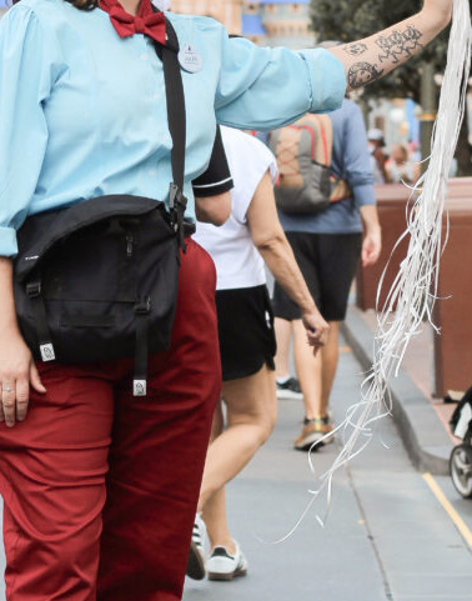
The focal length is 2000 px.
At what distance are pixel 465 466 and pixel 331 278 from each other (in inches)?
84.5

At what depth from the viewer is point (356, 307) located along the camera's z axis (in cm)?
2056

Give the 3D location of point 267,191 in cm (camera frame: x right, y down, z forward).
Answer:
(10, -36, 655)

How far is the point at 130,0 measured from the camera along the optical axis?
157 inches

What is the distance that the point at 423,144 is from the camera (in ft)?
113

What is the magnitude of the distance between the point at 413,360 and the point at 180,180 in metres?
10.4

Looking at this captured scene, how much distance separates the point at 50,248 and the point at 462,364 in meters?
7.57

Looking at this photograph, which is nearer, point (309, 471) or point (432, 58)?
point (309, 471)

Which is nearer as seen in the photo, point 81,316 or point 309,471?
point 81,316

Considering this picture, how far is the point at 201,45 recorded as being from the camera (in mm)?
4015

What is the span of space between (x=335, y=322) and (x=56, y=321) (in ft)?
20.1

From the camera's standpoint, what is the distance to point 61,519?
3791mm

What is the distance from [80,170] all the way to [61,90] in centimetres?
16

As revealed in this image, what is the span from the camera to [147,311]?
12.4 ft

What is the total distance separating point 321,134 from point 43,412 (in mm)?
6270

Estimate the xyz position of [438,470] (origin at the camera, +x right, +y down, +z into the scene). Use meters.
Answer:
(0.93, 0.78, 9.23)

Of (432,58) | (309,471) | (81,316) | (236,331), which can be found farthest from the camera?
(432,58)

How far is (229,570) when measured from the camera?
22.0 ft

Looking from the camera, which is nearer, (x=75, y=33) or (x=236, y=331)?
(x=75, y=33)

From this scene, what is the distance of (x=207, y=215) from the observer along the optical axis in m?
4.31

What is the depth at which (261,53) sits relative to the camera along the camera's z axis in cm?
412

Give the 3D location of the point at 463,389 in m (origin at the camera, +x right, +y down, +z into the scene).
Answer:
(1.27, 0.49, 11.18)

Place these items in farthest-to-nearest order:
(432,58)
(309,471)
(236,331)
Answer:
1. (432,58)
2. (309,471)
3. (236,331)
